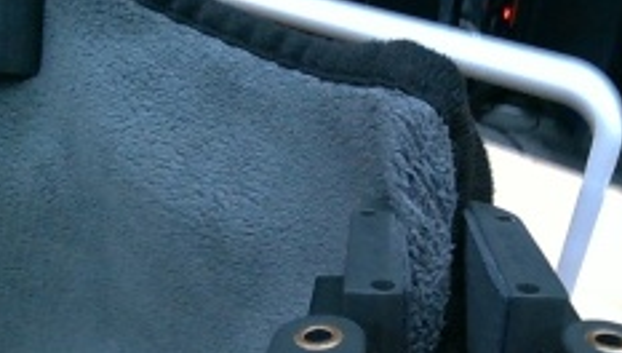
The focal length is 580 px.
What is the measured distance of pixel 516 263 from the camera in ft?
0.26

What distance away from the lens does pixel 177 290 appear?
0.499 ft

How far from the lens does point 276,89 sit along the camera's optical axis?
0.12m

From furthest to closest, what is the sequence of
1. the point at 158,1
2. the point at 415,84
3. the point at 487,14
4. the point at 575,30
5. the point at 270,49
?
1. the point at 487,14
2. the point at 575,30
3. the point at 158,1
4. the point at 270,49
5. the point at 415,84

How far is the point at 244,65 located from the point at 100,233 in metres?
0.06

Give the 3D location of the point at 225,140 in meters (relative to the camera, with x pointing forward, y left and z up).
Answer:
(0.146, 0.020, 0.008)

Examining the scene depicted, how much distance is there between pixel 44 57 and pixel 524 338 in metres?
0.15

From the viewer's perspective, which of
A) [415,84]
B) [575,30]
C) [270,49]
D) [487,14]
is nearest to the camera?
[415,84]

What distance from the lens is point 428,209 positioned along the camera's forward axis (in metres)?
0.10

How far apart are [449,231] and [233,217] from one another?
0.06 m

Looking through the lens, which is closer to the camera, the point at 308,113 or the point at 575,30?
the point at 308,113

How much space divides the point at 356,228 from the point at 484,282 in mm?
21

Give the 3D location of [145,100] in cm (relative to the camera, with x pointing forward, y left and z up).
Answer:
(15.9, 4.2, 1.9)

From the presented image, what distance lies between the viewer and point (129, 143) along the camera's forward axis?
16.0 centimetres

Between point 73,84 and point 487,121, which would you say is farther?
point 487,121

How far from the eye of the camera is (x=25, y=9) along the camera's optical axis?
17.0cm

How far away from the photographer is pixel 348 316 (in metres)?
0.07

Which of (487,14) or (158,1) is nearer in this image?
(158,1)

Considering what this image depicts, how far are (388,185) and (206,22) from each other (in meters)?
0.08

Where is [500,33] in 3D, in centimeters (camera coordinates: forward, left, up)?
(188.8, -62.4, 46.9)

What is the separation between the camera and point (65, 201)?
171 mm

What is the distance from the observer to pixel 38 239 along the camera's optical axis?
17.5cm

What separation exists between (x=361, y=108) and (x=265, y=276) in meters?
0.04
